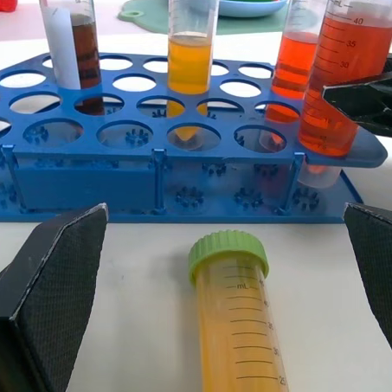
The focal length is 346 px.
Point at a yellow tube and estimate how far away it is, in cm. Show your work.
Location: (243, 322)
Edge pixels: (198, 317), (269, 309)
Size in pixels = √((269 − 198)² + (317 − 309)²) = 71 px
Physical size ≈ 2.7 cm
Depth = focal length × physical size ÷ size in pixels = 346 × 2.7 ÷ 71 = 13.2 cm
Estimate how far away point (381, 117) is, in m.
0.150
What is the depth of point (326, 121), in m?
0.171
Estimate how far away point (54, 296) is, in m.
0.064
